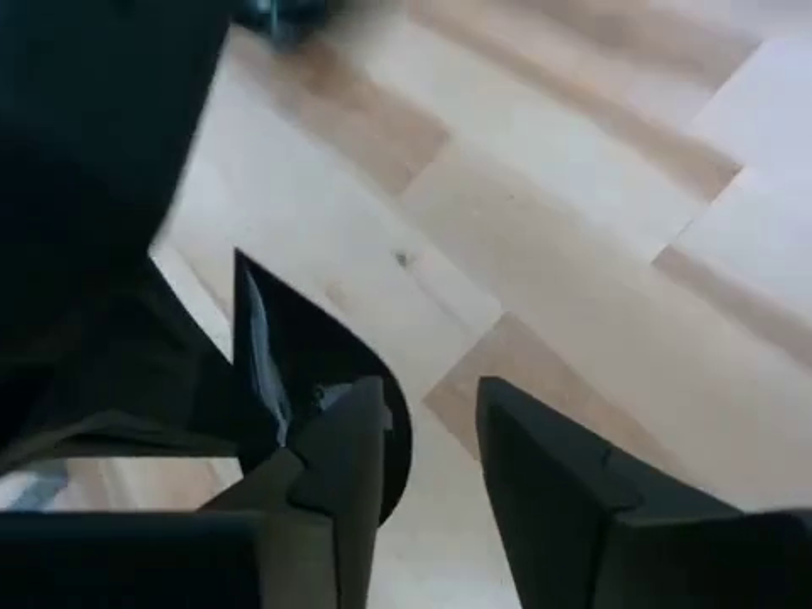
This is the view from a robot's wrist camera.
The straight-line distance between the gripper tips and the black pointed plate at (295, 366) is 7.0 centimeters.
